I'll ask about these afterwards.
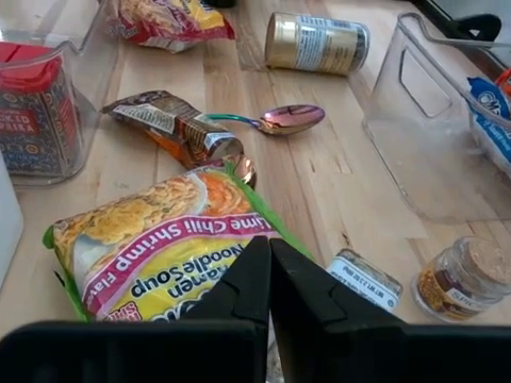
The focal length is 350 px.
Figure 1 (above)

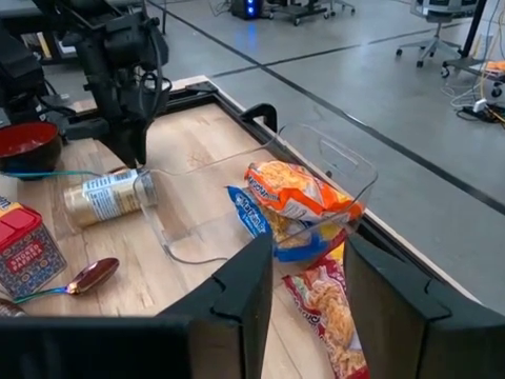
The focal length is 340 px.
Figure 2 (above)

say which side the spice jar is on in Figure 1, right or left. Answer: right
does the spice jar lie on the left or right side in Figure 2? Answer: left
